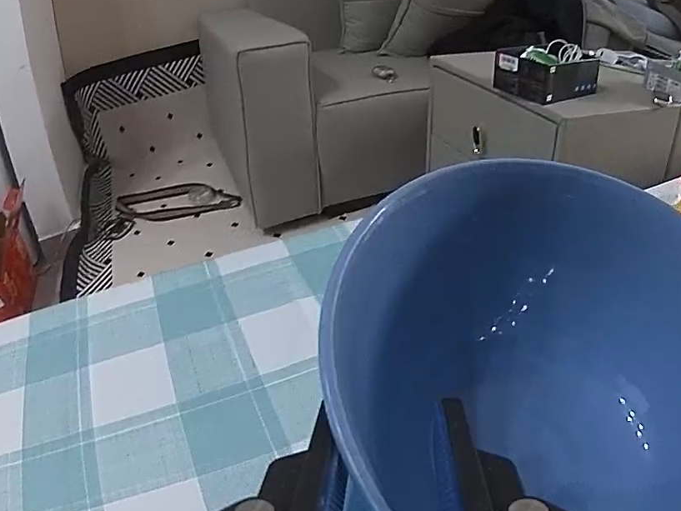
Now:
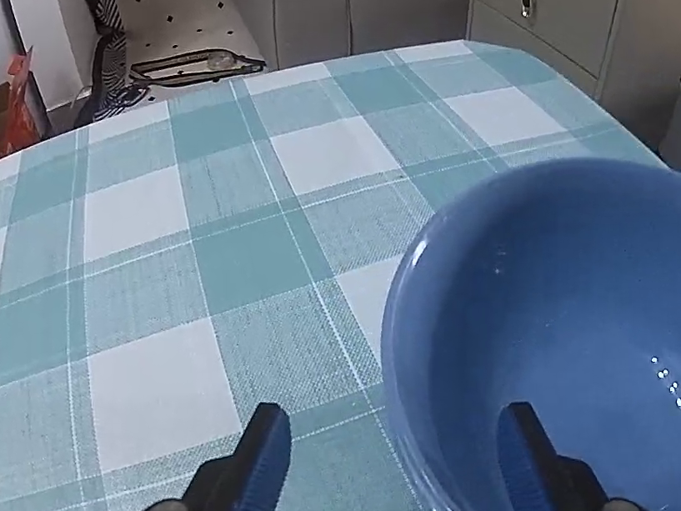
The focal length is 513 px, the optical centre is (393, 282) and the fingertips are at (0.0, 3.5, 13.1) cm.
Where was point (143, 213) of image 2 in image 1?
[138, 387]
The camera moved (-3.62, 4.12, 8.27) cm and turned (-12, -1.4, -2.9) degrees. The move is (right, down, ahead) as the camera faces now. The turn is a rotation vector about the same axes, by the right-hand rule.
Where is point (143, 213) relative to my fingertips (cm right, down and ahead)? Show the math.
Match in image 1: (138, 387)
Lens distortion: too large to triangulate
Depth by eye ≈ 31.8 cm
Right of the camera ≈ -17.0 cm
Down from the camera ≈ -4.7 cm
From the fingertips = (right, down, depth) − fingertips = (-17.0, -4.7, 31.8) − (0.0, 3.5, 13.1) = (-17.0, -8.2, 18.7) cm
Between the fingers? no
